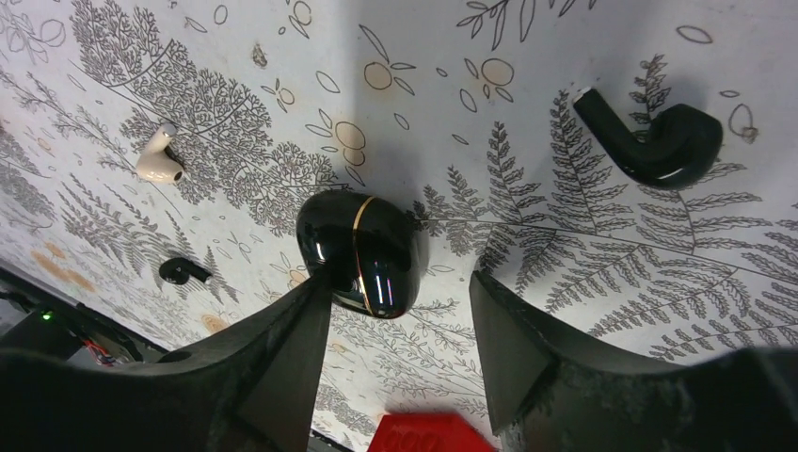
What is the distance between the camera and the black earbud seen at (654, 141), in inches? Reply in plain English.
The black earbud seen at (654, 141) sits 3.5 in from the camera.
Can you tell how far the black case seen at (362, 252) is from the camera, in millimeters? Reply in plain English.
The camera is separated from the black case seen at (362, 252) by 133 mm.
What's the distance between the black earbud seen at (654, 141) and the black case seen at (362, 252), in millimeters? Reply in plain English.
The straight-line distance between the black earbud seen at (654, 141) and the black case seen at (362, 252) is 86 mm.
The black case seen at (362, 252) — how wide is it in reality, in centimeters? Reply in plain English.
Edge to edge, the black case seen at (362, 252) spans 4.3 cm.
